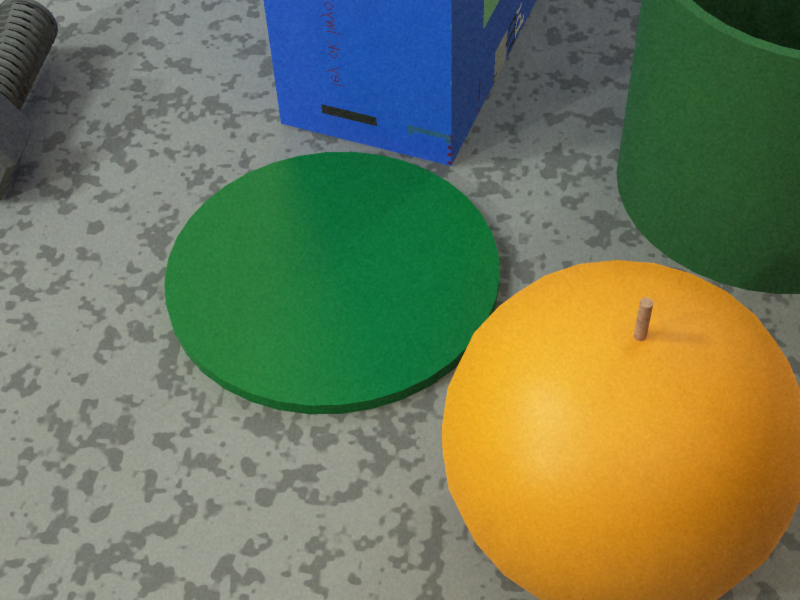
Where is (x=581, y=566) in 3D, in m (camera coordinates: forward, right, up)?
(0.234, 0.035, -0.051)

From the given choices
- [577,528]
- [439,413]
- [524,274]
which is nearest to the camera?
[577,528]

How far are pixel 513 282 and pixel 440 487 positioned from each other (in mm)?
68

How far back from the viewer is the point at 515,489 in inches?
9.26

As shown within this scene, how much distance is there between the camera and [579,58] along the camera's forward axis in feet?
1.306

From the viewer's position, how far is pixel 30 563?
0.287m

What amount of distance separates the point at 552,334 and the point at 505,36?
6.84 inches

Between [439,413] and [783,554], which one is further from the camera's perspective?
[439,413]

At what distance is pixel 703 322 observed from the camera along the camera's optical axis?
0.240 metres

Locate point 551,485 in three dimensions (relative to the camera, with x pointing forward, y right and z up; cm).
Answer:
(23.0, 2.9, -3.5)

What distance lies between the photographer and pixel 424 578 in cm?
28.2

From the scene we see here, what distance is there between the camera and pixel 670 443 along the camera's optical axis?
22.6 centimetres

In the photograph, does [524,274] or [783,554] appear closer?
[783,554]

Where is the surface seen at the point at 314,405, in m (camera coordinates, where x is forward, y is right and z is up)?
(0.309, -0.022, -0.027)

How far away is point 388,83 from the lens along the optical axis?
1.152 feet

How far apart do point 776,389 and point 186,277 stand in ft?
0.548

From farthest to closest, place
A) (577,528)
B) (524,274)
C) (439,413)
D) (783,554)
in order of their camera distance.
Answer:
(524,274) → (439,413) → (783,554) → (577,528)

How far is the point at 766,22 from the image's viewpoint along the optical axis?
0.364 metres

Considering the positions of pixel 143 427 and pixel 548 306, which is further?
pixel 143 427

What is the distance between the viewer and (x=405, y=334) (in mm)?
322

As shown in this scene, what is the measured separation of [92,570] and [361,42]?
0.523 ft

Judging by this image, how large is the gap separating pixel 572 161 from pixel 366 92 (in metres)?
0.065

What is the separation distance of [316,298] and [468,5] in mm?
91
